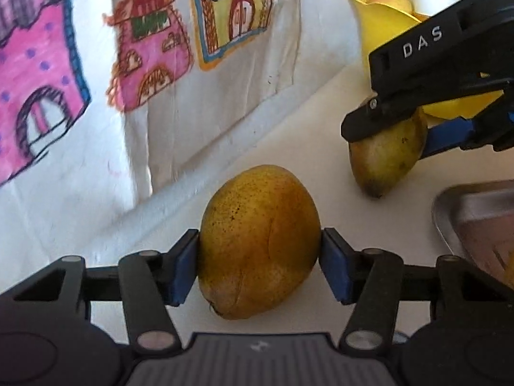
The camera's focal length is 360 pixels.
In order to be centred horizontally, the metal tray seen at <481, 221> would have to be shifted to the left.
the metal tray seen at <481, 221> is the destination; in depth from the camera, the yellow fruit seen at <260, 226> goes farther
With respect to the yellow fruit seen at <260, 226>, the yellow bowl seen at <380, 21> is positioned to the right in the frame.
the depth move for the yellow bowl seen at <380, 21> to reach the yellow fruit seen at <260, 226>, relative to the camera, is closer
